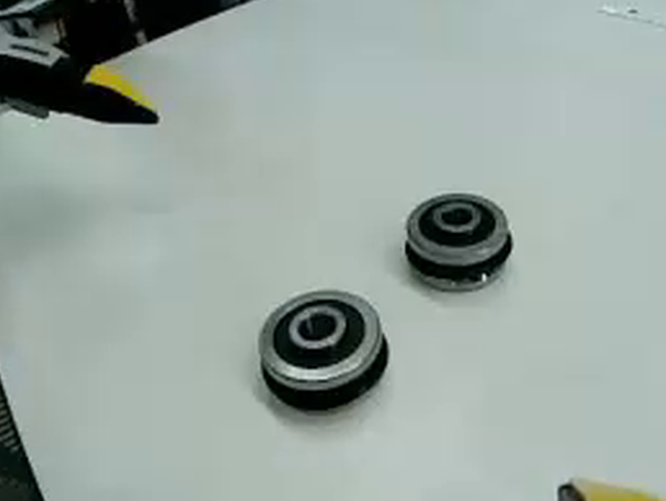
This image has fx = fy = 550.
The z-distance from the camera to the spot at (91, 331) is twenty-three centimetres.
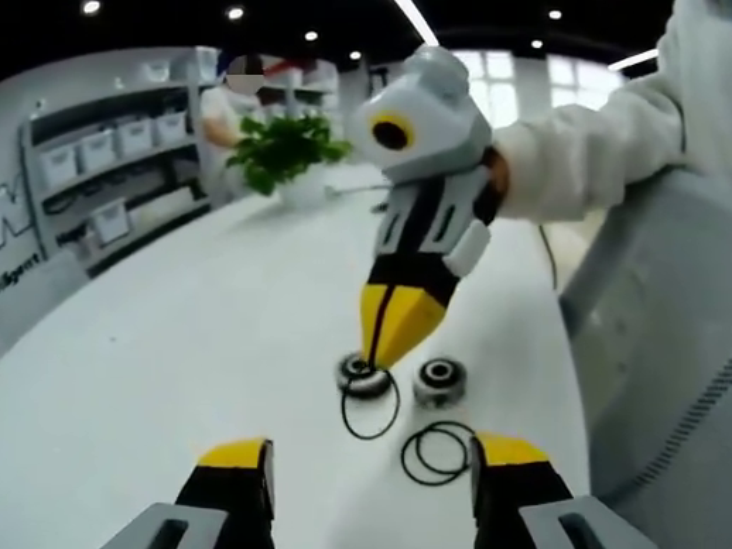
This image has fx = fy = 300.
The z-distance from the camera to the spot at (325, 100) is three hundred seventy-seven centimetres.
